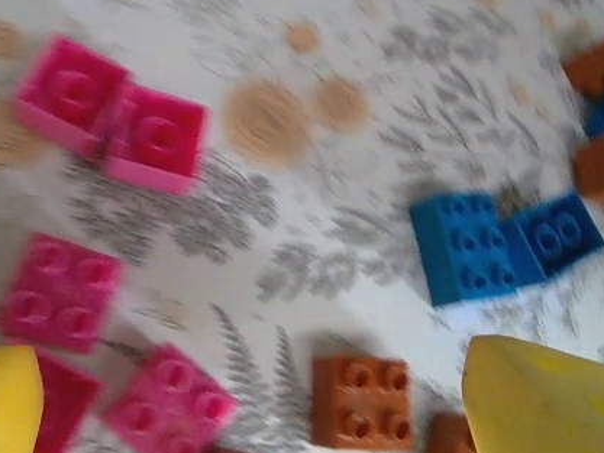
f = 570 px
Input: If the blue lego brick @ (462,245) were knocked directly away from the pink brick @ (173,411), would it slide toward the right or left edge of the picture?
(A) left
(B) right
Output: B
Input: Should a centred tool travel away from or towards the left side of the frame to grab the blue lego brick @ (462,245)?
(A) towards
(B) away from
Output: B
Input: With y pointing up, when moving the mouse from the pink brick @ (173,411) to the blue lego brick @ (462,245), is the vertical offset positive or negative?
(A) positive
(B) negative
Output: A
